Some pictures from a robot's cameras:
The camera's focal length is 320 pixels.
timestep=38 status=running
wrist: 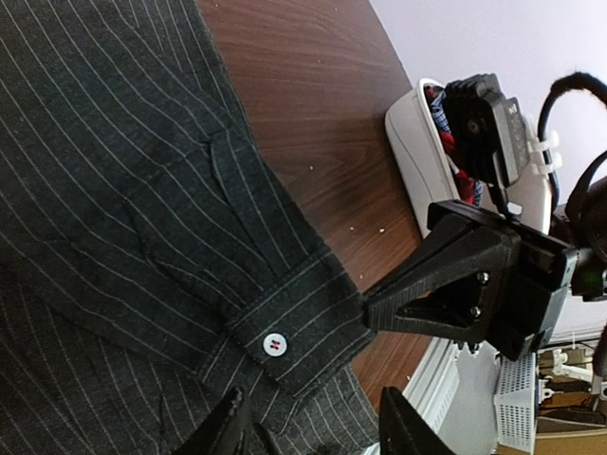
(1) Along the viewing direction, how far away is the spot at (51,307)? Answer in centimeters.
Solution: 11.7 cm
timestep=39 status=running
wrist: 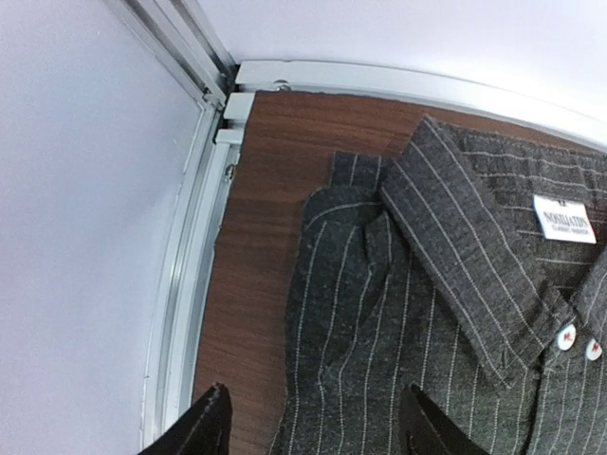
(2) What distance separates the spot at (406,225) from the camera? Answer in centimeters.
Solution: 12.3 cm
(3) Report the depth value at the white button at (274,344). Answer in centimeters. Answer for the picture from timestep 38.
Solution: 14.7 cm
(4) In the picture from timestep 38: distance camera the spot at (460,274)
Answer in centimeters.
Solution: 14.3 cm
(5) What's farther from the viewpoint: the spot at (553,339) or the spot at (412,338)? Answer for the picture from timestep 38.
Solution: the spot at (553,339)
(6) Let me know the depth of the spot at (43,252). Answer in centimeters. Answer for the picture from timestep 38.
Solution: 11.8 cm
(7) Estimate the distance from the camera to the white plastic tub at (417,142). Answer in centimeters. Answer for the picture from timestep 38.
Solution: 39.4 cm
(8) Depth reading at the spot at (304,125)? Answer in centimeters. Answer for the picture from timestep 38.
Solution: 30.3 cm
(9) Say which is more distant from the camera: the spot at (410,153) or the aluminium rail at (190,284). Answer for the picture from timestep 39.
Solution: the aluminium rail at (190,284)
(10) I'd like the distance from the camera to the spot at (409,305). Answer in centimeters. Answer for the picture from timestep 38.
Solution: 16.2 cm
